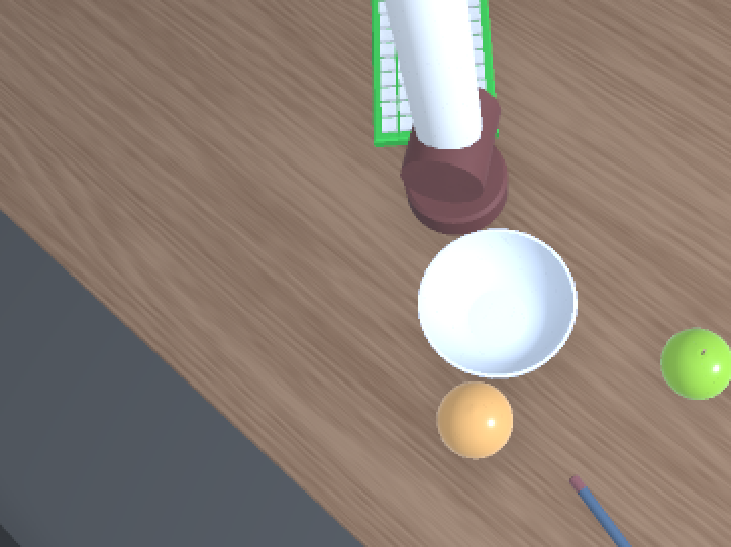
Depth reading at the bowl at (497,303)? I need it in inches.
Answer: 35.9
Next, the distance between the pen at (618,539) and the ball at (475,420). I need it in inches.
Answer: 6.3
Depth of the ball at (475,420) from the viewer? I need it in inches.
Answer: 31.8
